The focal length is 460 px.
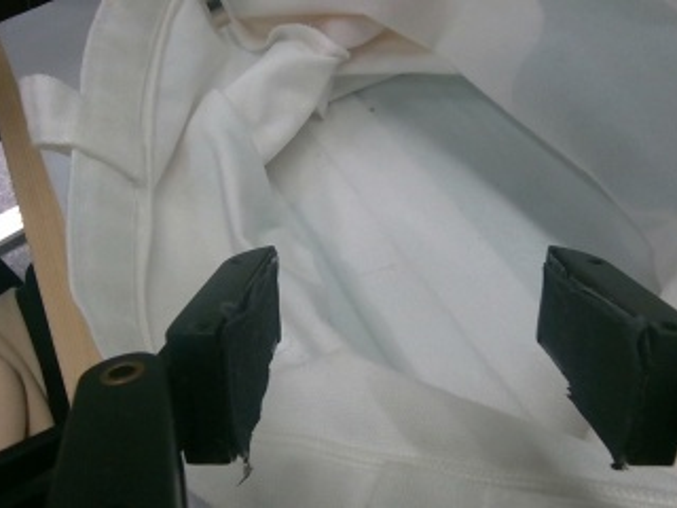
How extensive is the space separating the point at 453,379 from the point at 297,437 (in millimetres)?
82

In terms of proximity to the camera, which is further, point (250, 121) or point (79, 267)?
point (250, 121)

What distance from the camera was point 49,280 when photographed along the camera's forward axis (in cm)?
27.9

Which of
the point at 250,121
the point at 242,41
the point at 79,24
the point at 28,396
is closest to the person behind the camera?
the point at 250,121

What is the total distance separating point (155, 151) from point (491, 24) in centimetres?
16.1

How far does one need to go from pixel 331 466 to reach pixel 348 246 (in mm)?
125

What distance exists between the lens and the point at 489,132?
242 mm

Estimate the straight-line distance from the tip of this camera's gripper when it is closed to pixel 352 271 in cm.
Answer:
10.5

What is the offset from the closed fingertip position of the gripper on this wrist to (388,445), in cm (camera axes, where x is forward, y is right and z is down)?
(0.3, -0.4, 4.1)

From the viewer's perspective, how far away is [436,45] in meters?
0.23

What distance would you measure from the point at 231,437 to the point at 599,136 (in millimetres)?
186

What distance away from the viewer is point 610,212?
0.662ft

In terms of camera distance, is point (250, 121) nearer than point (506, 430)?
No

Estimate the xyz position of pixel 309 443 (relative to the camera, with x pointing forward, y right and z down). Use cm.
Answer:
(12.0, -0.7, 4.9)

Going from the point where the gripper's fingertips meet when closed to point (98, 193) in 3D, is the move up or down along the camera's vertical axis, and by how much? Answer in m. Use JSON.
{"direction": "up", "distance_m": 0.027}

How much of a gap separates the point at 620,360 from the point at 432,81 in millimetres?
229

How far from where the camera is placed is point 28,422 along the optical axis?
11.19 inches

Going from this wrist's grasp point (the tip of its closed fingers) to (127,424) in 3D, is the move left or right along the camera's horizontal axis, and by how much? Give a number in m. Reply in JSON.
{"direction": "left", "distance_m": 0.043}

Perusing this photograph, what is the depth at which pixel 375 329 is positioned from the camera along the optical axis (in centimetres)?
20.0

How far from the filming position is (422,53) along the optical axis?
0.24 m

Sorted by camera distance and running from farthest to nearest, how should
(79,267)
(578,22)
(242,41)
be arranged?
1. (242,41)
2. (578,22)
3. (79,267)

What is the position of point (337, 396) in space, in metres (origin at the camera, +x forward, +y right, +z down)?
(0.130, 0.000, 0.040)

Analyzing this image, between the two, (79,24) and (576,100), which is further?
(79,24)

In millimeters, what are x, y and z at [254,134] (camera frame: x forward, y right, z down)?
(223, -40, -57)

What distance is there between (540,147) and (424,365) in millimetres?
129

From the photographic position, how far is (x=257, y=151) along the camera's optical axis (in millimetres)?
214

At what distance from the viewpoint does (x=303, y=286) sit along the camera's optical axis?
0.18m
